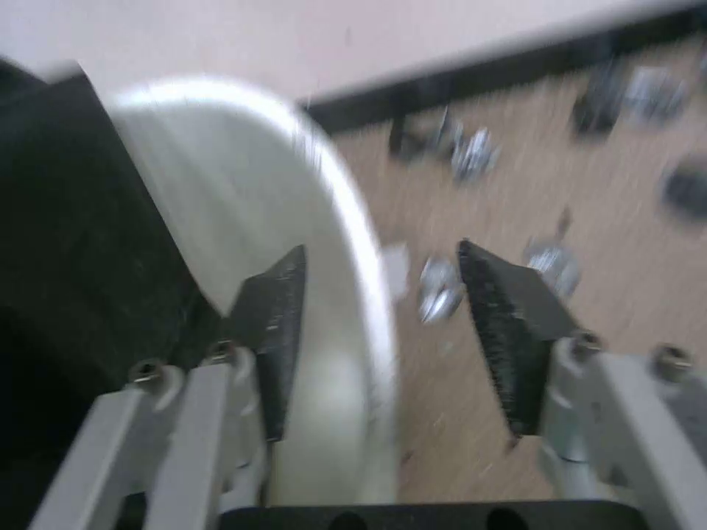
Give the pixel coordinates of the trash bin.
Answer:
(243, 185)

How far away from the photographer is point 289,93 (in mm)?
473

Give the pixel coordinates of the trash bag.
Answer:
[74,258]

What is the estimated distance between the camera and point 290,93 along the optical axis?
47.3cm
